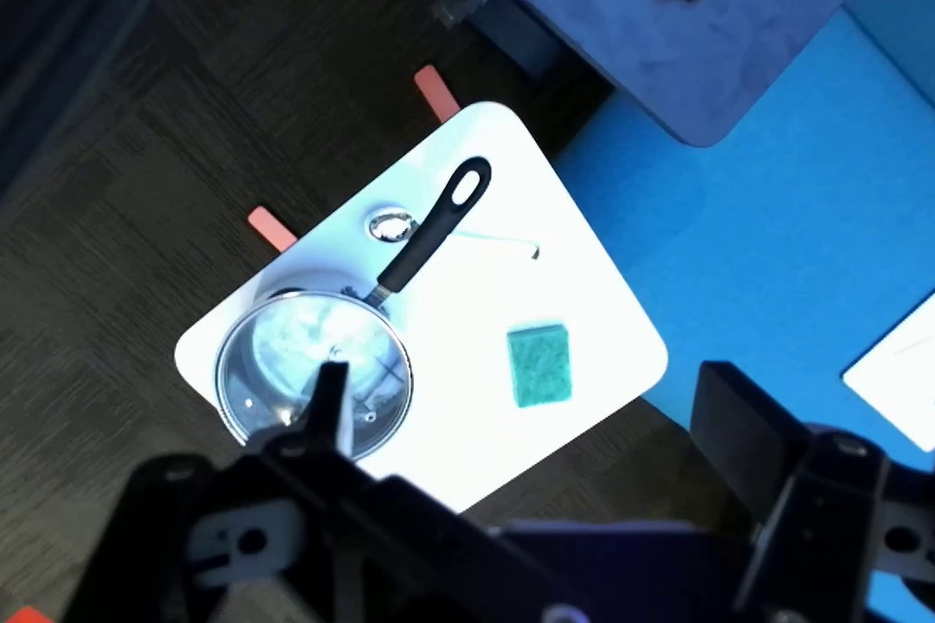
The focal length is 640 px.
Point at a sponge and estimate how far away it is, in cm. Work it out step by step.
Position in the image: (539, 369)
Opposite edges: (510, 369), (569, 362)
Apparent size = √((569 - 510)² + (369 - 362)²) = 59 px
Real size ≈ 6.1 cm
Depth = focal length · real size / apparent size = 640 · 6.1 / 59 = 66.2 cm
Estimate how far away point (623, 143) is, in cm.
78.3
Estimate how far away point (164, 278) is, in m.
1.225
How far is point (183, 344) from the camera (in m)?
0.628
